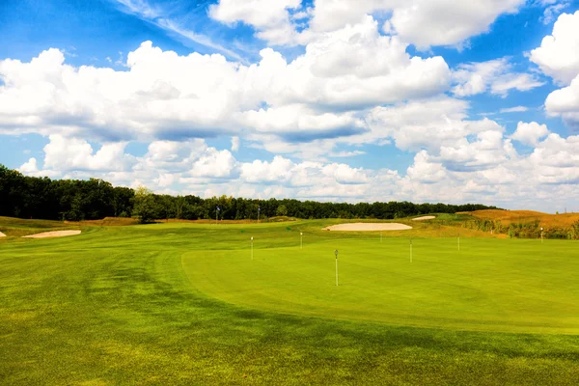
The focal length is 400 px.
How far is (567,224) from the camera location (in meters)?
64.6

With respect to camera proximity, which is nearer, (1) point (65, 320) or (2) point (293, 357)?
(2) point (293, 357)

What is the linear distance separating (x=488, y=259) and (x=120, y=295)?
2744 centimetres

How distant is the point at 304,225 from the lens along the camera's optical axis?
76.7 m

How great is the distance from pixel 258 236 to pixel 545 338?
50076 mm

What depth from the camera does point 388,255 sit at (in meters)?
34.9

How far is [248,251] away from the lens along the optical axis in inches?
1606

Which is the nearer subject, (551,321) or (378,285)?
(551,321)

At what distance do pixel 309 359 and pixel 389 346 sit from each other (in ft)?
7.83

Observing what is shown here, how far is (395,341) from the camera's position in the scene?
11289mm

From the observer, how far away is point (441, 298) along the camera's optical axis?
695 inches

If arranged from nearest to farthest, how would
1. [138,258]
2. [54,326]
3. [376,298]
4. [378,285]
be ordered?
[54,326] < [376,298] < [378,285] < [138,258]

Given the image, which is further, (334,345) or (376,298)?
(376,298)

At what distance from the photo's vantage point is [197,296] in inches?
728

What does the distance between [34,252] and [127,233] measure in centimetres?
2226

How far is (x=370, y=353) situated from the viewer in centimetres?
1022

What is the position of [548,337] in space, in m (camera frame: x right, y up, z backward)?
(7.39, -4.11, -11.51)

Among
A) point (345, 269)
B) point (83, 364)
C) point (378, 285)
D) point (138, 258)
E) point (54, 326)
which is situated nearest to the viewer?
point (83, 364)

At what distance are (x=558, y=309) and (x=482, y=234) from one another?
5421 centimetres

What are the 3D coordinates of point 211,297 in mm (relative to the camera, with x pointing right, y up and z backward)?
(-3537, -4767, -18375)

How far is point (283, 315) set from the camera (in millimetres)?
14734

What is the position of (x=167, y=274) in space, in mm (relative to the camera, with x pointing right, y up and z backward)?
(-7553, -5045, -24969)

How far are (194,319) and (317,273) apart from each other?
39.8ft
